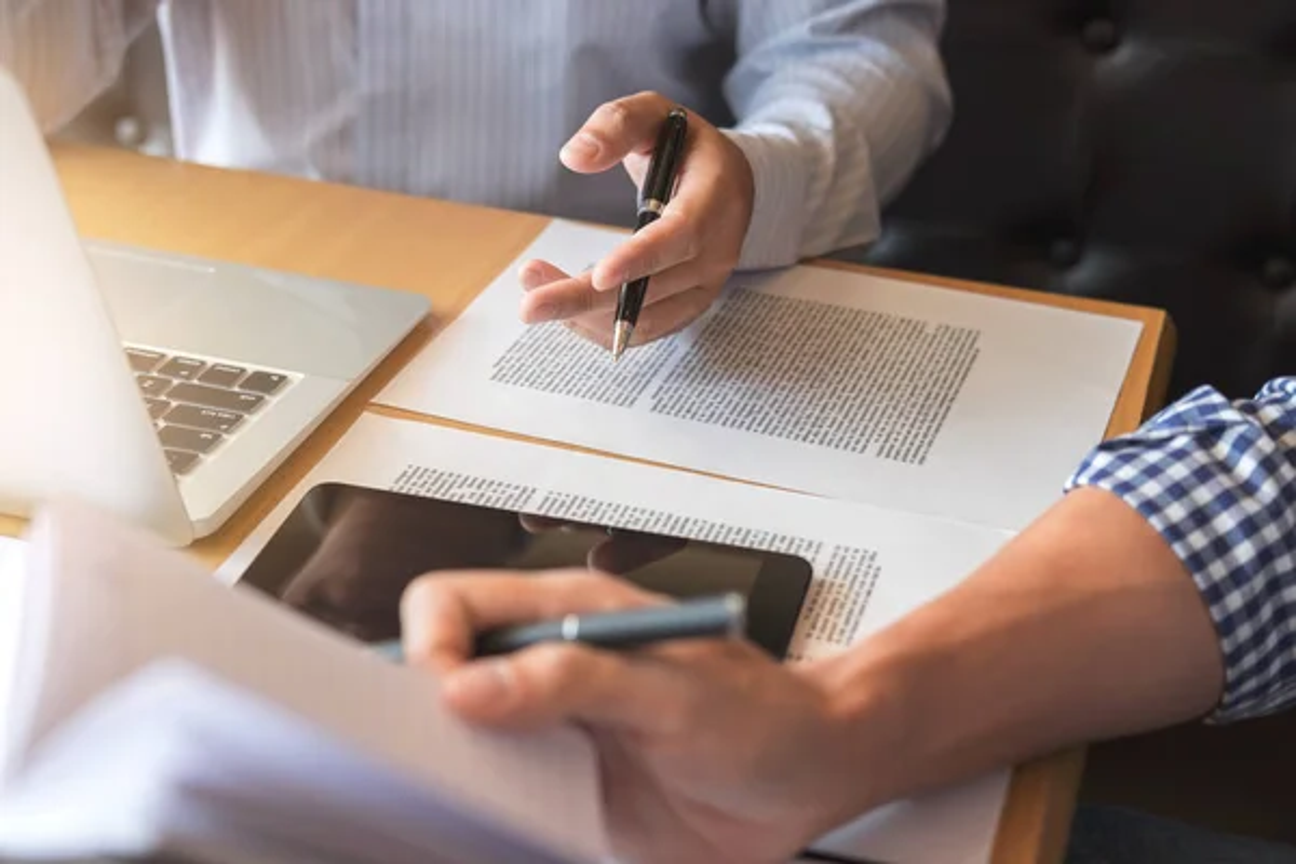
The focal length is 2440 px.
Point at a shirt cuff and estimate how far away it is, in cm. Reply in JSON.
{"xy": [774, 199], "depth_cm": 108.0}
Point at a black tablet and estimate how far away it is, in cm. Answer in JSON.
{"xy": [435, 536], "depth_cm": 86.0}
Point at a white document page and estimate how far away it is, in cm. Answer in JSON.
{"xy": [800, 385], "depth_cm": 98.9}
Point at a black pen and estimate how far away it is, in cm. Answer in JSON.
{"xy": [621, 629], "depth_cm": 69.0}
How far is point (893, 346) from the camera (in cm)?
102.6
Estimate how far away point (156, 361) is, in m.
0.96
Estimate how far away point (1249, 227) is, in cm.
135.1
